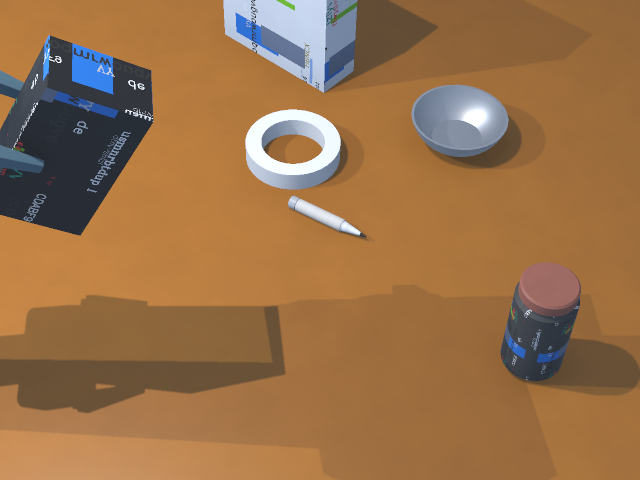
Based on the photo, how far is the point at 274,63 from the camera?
1461 mm

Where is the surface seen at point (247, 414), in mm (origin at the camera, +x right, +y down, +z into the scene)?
(-72, 172, 1103)

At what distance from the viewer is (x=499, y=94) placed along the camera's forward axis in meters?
1.43

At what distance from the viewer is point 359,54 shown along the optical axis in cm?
147.8

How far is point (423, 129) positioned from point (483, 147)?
0.09 m

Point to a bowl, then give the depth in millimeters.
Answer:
[459,120], 1390 millimeters

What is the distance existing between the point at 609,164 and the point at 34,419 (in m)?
0.73

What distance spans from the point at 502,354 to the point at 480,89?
15.15 inches

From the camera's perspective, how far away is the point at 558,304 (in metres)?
1.05

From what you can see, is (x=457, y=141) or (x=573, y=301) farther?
(x=457, y=141)

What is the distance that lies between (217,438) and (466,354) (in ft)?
0.89

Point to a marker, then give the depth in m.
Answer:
[322, 216], 1.265 m

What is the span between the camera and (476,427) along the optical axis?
109.9 cm

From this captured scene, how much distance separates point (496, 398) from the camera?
112.2 cm

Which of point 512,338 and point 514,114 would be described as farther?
point 514,114

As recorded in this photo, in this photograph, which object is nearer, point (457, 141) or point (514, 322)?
point (514, 322)

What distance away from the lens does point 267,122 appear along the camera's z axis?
1351mm

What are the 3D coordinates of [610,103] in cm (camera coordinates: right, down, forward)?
(37.0, -17.4, 142.3)

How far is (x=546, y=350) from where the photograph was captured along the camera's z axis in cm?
109.0
